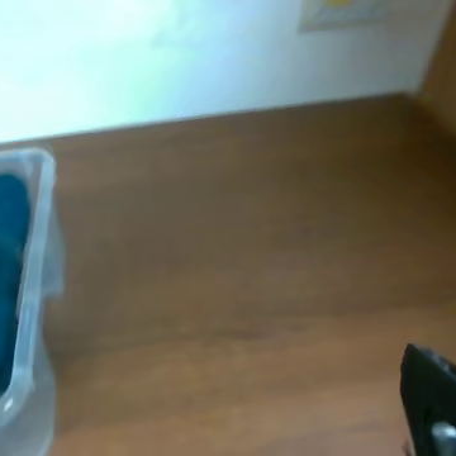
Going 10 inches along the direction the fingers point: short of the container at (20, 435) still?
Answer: no
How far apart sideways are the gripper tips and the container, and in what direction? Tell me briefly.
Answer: For the container: 5 inches left.
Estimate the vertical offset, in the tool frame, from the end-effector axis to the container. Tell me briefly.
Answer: Go 9 inches down.
